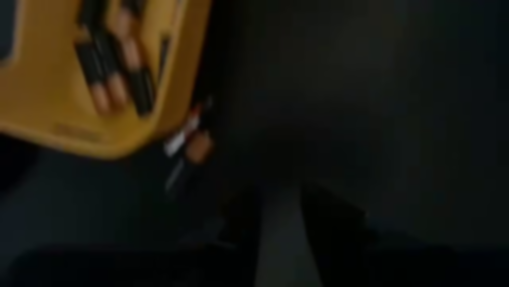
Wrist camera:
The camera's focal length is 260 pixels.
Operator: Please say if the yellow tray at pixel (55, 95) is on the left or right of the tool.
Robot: Left.
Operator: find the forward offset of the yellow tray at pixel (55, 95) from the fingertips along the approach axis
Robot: 6.4 centimetres.
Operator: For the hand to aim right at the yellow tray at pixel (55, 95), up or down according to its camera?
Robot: Up.
